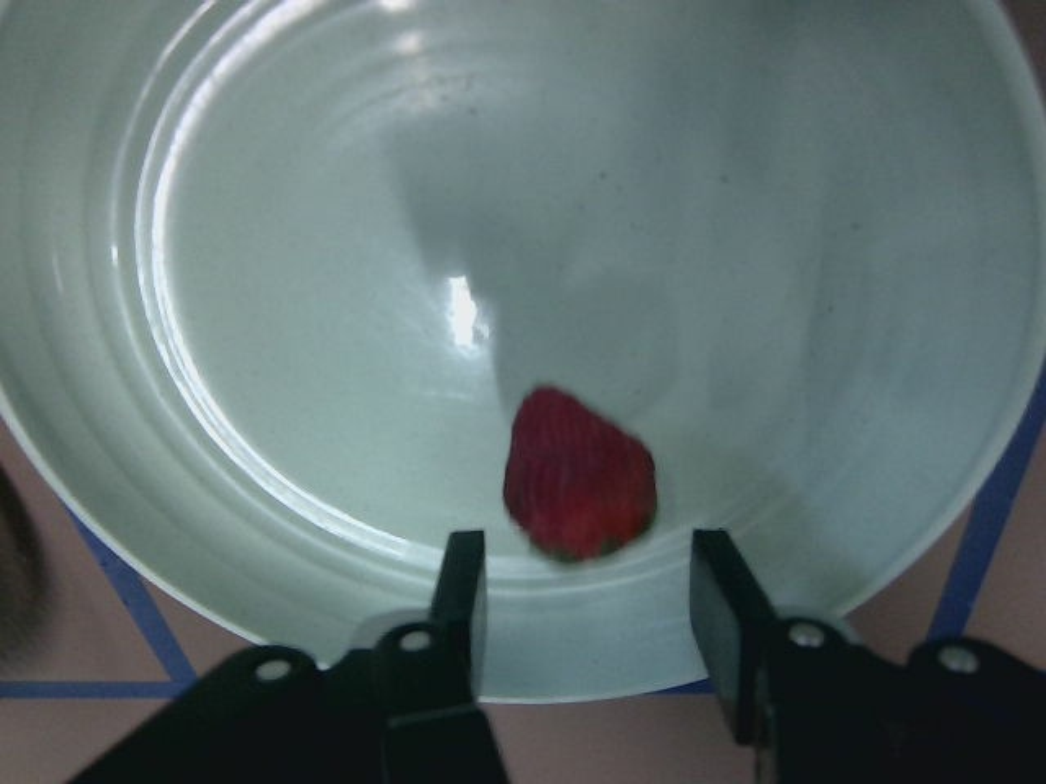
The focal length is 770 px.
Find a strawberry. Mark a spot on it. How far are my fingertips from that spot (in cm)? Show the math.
Where the fingertips would meet: at (591, 574), depth ≈ 15.9 cm
Strawberry: at (579, 490), depth ≈ 15.2 cm
Forward = object depth − fingertip depth = 15.2 − 15.9 = -0.7 cm
Right of the fingertips ≈ -0.3 cm
Down from the fingertips ≈ -1.8 cm
Distance = √(forward² + right² + down²) = √((-0.7)² + (-0.3)² + (-1.8)²) = 2.0 cm
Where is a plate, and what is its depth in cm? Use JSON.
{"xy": [311, 232], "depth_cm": 14.7}
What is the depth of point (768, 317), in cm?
15.3
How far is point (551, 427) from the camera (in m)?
0.158
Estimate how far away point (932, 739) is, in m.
0.084
